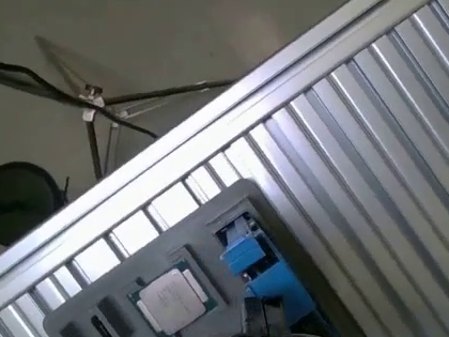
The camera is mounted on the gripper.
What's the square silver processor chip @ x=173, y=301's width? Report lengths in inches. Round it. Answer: Approx. 2 in
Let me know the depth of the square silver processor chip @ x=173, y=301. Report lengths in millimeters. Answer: Approx. 321 mm
